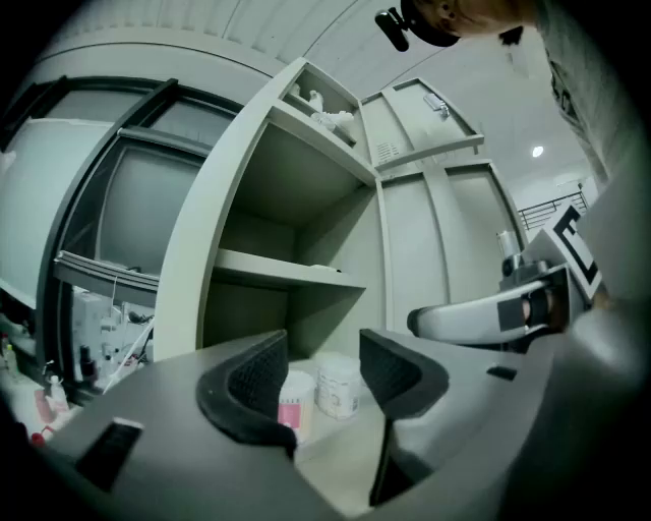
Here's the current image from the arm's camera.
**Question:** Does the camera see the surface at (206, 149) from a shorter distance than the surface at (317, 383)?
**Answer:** No.

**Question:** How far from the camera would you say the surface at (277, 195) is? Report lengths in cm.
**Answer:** ~41.6 cm.

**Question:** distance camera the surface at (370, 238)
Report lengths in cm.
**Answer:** ~31.5 cm.

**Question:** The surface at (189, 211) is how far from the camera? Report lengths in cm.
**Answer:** ~9.1 cm.

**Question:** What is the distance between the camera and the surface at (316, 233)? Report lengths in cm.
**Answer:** ~50.0 cm.

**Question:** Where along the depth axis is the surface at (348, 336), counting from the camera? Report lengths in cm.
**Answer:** ~30.4 cm.

